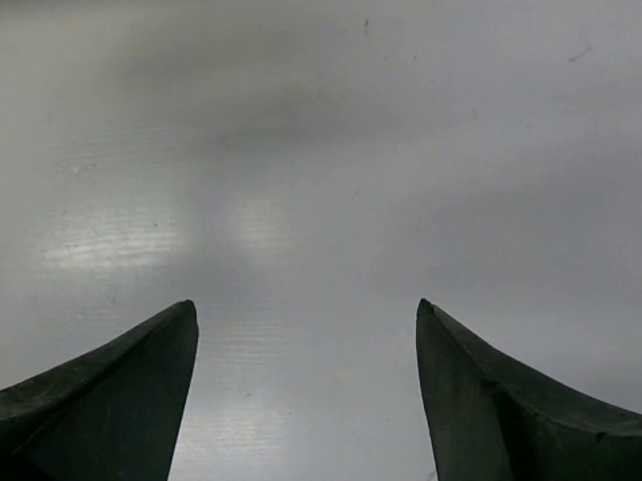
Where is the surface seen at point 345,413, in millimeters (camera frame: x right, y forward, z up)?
(17, 351, -117)

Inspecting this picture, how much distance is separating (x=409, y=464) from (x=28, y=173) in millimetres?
351

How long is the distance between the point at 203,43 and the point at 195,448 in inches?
11.59

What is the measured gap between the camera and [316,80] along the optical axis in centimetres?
38.2

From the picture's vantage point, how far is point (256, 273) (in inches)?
14.58

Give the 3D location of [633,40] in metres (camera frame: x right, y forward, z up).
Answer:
(0.213, 0.358, 0.137)

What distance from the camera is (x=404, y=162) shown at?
1.203ft

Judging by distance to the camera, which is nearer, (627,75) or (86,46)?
(627,75)

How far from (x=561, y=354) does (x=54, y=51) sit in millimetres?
434

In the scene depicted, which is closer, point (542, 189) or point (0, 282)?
point (542, 189)

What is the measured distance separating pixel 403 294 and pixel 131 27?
11.36 inches

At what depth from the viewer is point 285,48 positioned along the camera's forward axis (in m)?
0.388

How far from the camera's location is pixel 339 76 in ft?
1.246

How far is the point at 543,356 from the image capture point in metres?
0.340

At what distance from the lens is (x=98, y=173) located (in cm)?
39.5

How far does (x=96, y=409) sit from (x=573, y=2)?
1.318 ft

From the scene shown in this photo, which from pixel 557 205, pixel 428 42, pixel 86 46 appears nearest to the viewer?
pixel 557 205

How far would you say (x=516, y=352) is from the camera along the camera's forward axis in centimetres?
34.2

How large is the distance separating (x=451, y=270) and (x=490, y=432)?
0.919ft

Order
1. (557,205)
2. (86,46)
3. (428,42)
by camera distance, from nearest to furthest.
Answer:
(557,205) → (428,42) → (86,46)

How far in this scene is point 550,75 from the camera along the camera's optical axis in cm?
36.2

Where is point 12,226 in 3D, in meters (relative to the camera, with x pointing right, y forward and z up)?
(-0.235, 0.398, 0.011)
